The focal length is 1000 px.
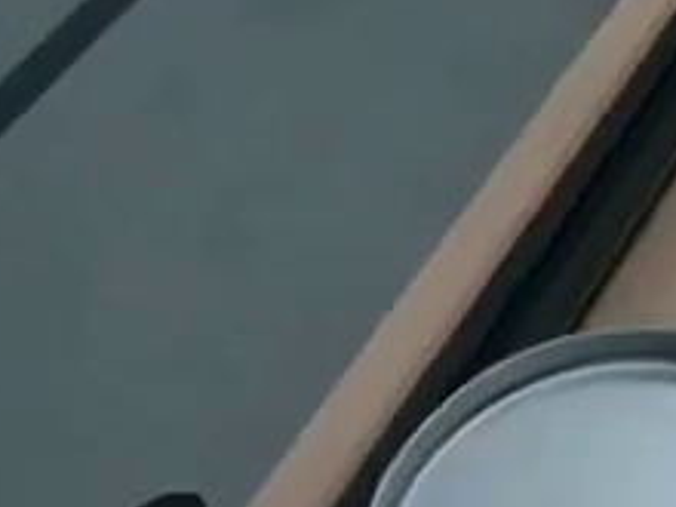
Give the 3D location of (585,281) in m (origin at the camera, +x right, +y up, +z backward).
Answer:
(0.054, -0.006, -0.212)

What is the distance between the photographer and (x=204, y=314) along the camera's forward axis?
1.173m

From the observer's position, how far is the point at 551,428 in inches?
4.14

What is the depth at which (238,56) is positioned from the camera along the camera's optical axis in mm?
1384

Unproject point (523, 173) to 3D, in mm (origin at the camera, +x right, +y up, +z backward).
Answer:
(42, 17, -222)

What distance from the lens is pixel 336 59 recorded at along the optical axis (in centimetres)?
136.3

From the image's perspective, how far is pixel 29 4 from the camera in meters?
1.395

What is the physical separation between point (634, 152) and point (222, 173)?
107.3 centimetres

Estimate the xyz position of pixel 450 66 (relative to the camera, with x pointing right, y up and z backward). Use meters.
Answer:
(0.151, 0.242, -1.333)

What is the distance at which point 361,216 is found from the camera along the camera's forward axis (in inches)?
48.08

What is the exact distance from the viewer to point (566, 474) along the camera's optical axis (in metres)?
0.103

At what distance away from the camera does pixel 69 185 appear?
1290 millimetres

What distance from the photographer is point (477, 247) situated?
0.212 meters
